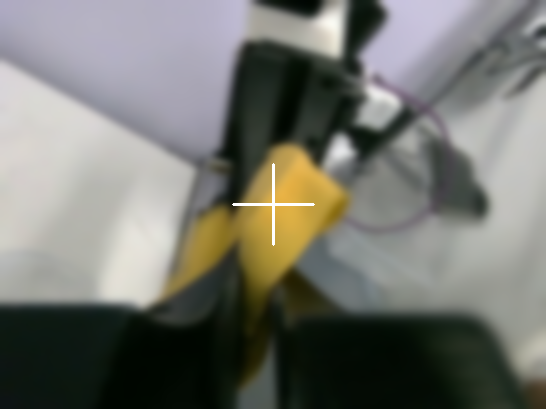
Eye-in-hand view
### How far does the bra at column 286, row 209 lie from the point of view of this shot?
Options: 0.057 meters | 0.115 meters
0.115 meters

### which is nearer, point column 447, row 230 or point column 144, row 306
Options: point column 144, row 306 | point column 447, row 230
point column 144, row 306

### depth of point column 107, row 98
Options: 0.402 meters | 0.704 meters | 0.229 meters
0.704 meters

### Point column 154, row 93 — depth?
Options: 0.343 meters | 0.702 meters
0.702 meters

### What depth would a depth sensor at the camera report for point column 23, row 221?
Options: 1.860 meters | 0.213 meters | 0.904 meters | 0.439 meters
0.439 meters

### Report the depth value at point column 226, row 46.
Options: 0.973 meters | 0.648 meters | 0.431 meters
0.648 meters

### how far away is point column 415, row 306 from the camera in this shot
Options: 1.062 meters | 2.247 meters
1.062 meters

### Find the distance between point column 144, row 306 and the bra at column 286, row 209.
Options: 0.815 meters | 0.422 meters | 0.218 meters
0.422 meters

